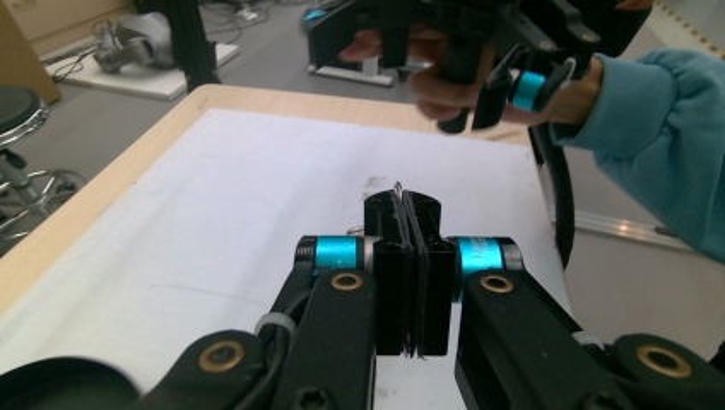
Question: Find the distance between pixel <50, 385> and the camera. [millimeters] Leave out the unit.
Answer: 279

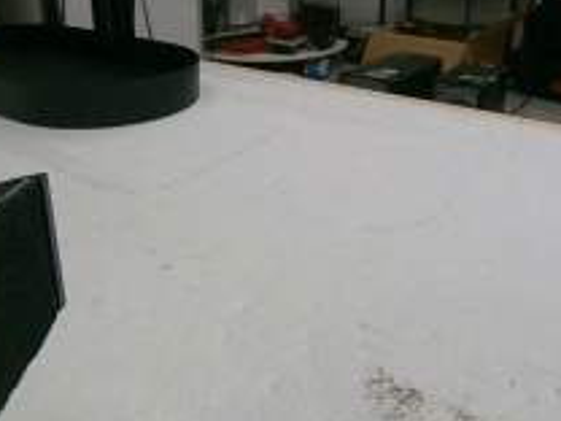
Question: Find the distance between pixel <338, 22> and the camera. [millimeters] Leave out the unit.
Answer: 3387

